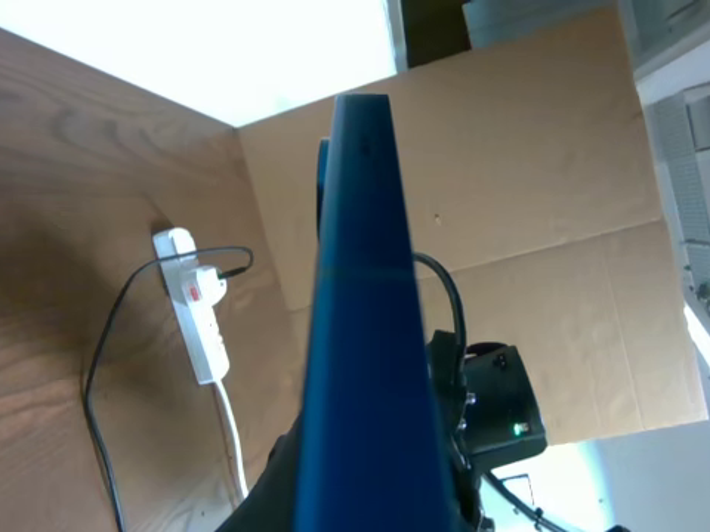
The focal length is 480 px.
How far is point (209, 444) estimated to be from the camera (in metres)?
0.626

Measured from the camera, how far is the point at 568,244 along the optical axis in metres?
0.944

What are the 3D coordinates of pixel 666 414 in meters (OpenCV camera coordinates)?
(0.627, 0.300, 0.957)

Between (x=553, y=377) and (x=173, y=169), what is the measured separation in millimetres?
823

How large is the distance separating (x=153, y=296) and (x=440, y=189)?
59.8 centimetres

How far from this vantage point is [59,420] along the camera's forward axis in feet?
1.336

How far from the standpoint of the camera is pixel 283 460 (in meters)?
0.072

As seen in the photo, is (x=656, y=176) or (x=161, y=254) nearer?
(x=161, y=254)

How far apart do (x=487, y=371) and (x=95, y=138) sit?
51.2cm

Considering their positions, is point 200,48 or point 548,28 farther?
point 548,28

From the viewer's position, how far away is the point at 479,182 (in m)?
0.957

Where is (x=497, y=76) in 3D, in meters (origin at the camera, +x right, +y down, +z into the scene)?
(0.274, -0.365, 0.919)

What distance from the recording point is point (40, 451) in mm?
380

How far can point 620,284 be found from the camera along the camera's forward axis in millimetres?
937

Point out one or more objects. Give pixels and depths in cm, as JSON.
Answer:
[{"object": "cardboard wall", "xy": [528, 222], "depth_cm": 95.1}]

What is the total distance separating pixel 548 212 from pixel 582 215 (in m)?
0.064

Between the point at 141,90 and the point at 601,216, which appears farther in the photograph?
the point at 601,216

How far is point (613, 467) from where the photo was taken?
3397mm
